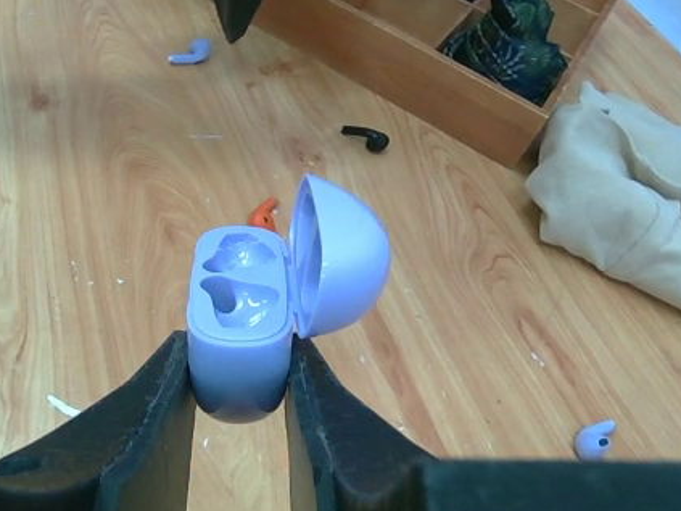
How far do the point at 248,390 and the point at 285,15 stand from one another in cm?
40.2

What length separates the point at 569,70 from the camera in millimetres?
460

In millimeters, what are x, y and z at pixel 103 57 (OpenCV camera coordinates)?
(-161, -135, 412)

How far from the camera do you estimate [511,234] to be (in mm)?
418

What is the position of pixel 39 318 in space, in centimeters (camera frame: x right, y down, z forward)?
(-14.5, 3.0, 28.6)

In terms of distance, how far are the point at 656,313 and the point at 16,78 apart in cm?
42.7

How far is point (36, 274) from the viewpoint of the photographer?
0.982 ft

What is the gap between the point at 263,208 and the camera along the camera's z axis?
0.367 m

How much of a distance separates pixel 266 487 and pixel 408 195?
212 millimetres

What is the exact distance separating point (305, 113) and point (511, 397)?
22.7 centimetres

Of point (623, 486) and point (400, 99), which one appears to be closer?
point (623, 486)

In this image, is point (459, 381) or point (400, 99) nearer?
point (459, 381)

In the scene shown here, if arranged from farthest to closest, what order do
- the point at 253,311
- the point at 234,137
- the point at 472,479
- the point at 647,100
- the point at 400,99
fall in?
the point at 647,100, the point at 400,99, the point at 234,137, the point at 253,311, the point at 472,479

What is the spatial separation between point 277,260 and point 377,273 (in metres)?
0.024

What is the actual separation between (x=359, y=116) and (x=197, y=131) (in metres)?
0.119

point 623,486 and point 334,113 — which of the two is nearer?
point 623,486

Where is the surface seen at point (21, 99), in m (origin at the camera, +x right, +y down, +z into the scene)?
(-0.197, -0.097, 0.368)

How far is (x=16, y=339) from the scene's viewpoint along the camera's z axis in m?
0.277

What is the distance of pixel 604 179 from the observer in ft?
1.287

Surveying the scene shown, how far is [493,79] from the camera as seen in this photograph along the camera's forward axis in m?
0.438

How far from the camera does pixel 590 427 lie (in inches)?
13.22

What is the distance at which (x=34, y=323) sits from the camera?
284mm

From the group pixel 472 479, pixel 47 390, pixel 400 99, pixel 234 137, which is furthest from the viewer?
pixel 400 99
